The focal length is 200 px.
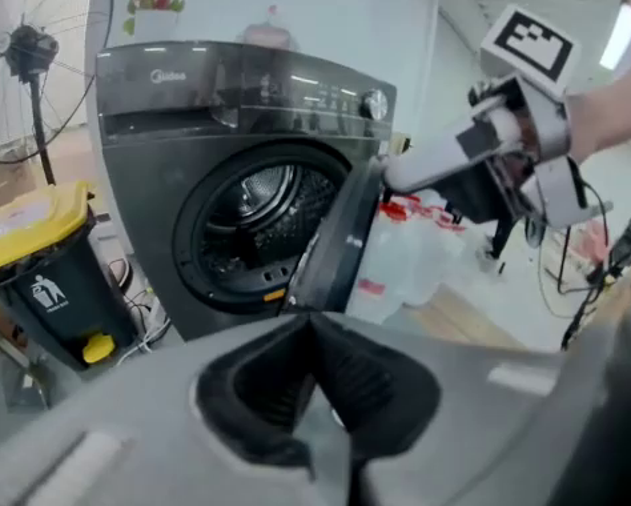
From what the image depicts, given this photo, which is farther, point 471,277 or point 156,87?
point 471,277

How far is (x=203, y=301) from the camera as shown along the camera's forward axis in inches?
16.87

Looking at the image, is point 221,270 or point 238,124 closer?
point 238,124

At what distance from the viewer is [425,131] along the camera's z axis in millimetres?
1848

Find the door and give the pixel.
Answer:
(334, 245)

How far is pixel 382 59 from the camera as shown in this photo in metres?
0.966

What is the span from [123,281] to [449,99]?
346.3cm

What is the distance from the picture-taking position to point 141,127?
0.573 ft

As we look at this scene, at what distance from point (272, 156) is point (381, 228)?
0.422 metres

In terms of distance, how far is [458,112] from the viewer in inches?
82.27

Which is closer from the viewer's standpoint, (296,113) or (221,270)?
(296,113)

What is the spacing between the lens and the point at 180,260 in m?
0.340

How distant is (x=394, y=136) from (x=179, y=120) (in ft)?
5.659

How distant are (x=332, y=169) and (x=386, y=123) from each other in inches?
7.57

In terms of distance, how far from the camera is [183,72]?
0.522ft

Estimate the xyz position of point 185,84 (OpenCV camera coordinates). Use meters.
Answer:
(-0.168, -0.212, 0.171)

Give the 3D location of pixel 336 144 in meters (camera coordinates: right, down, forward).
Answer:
(0.043, -0.210, 0.355)

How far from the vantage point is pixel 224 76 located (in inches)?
7.40

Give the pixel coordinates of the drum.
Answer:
[256,211]
